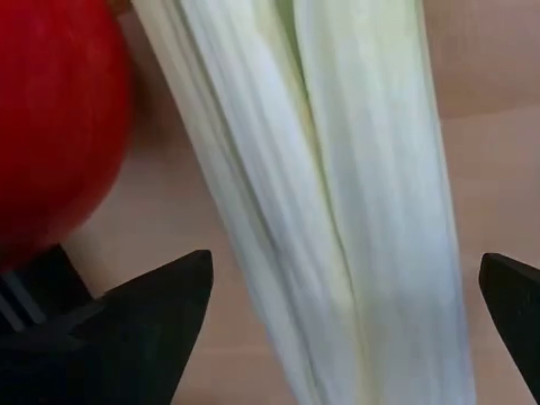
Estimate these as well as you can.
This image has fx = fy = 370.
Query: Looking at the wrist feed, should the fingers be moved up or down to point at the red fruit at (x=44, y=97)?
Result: up
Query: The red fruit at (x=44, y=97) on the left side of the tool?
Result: yep
